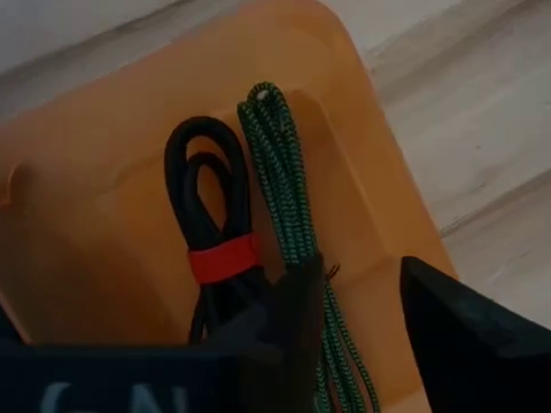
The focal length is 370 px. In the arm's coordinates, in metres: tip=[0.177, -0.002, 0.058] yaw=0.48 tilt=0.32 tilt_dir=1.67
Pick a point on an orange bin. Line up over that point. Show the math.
Orange bin: at (99, 195)
Going straight down, the gripper lands at: (334, 240)
Error right in the image ≈ -0.110 m
Error up in the image ≈ 0.023 m
Image right, in the arm's axes = (cos(yaw), sin(yaw)) = (cos(0.48), sin(0.48)) = (0.887, 0.462)
Image up, in the arm's axes = (-sin(yaw), cos(yaw)) = (-0.462, 0.887)
Move = error right × image right + error up × image up = -0.110 × (0.887, 0.462) + 0.023 × (-0.462, 0.887) = (-0.108, -0.030) m
New position = tip + move = (0.177, -0.002) + (-0.108, -0.030) = (0.069, -0.032) m
Distance to move = √((-0.108)² + (-0.030)²) = 0.112 m
Lined up to begin with (within 0.02 m)? 0.112 ≥ 0.02, so no
